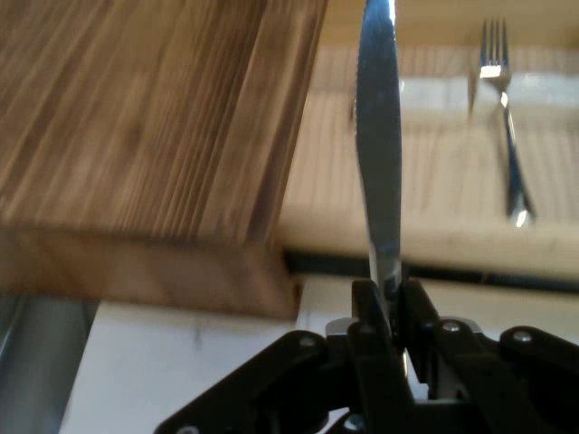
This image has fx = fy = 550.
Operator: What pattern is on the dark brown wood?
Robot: Streaky wood grain lines
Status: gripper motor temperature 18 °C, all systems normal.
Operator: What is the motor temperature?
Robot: 18 °C
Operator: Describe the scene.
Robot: A black robotic gripper holds a shiny metal knife upright in the view. Behind it, a fork lies on a pale wooden surface, and a darker brown wooden block or board fills the upper left. A white surface is visible below them.
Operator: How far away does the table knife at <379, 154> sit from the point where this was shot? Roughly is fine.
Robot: 7 inches
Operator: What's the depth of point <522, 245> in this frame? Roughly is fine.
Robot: 14 inches
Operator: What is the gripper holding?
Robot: The gripper is holding a shiny metal knife.
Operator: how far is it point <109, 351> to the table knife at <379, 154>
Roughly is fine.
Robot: 15 inches
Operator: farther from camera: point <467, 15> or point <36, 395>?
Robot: Point <467, 15>
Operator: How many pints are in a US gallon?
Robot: 8 pints
